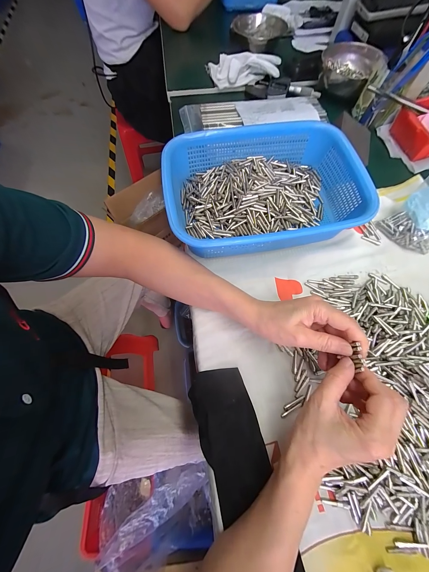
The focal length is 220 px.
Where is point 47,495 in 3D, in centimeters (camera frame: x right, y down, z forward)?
(-23.2, 29.2, 30.2)

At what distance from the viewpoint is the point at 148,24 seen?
651 millimetres

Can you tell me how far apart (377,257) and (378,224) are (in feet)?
0.196

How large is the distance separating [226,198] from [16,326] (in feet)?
1.036

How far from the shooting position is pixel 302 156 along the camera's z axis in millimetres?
396

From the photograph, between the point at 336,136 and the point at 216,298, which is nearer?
the point at 216,298

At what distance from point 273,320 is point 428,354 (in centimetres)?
21.1

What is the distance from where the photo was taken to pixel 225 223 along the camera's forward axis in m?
0.352

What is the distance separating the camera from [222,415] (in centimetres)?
25.8

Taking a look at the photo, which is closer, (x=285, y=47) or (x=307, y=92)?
(x=307, y=92)

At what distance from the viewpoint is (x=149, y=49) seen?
0.710 meters

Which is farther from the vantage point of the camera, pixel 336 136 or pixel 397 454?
pixel 336 136

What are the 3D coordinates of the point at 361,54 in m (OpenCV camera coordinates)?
(0.307, -0.484, 0.453)

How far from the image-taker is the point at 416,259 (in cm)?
34.3

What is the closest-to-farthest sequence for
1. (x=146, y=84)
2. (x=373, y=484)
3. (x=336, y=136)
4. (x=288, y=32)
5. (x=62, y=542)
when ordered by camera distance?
(x=373, y=484) < (x=336, y=136) < (x=62, y=542) < (x=288, y=32) < (x=146, y=84)

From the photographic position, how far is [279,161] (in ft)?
1.291

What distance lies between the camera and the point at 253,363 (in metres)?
0.283

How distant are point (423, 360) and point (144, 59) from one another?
3.559 feet

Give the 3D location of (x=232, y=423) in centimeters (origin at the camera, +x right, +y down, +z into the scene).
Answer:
(2.1, 16.1, 25.4)

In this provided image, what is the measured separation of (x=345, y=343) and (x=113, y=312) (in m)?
0.518

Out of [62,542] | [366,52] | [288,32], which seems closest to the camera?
[62,542]

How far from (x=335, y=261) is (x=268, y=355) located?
0.601 ft

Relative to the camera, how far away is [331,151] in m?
0.356
